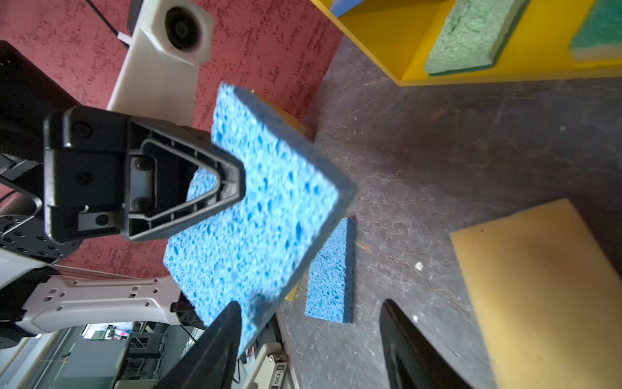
claw tip to the blue sponge seen at (243, 255) distance = 4 centimeters.
claw tip to the pale green sponge seen at (478, 26) distance = 28 centimeters.
